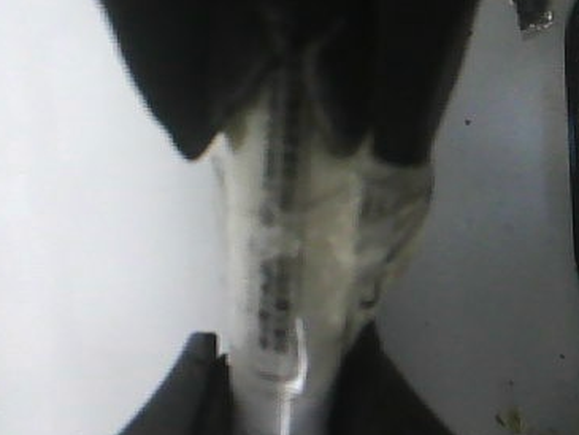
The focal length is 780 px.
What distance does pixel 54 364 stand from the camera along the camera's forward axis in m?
0.32

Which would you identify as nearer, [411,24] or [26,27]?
[411,24]

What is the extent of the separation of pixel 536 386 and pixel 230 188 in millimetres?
973

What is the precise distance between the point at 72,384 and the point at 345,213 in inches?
10.00

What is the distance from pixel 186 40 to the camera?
0.07m

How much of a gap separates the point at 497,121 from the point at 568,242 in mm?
172

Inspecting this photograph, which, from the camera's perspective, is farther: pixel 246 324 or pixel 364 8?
pixel 246 324

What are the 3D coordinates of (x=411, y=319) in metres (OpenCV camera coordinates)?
(0.160, 0.134, 1.022)

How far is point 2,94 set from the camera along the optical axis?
0.30 m

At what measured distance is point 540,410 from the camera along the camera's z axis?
0.99 meters

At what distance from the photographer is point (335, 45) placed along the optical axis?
0.08 meters

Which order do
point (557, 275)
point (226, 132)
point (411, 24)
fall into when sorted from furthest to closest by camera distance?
point (557, 275) → point (226, 132) → point (411, 24)

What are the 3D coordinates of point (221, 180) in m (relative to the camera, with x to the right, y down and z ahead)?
(-0.032, -0.018, 0.369)

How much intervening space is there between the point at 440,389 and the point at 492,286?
154 millimetres

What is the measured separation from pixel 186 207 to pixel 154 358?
69 millimetres

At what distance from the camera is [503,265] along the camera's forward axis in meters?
0.98

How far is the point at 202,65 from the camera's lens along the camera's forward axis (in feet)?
0.26

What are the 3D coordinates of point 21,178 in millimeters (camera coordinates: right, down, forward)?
(-105, -15, 304)

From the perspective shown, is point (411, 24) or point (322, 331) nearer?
point (411, 24)

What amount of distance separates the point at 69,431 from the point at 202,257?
9.5cm

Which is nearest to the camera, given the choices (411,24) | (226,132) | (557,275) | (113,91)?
(411,24)

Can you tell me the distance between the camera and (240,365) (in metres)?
0.11

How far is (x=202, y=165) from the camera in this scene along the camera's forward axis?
362 millimetres
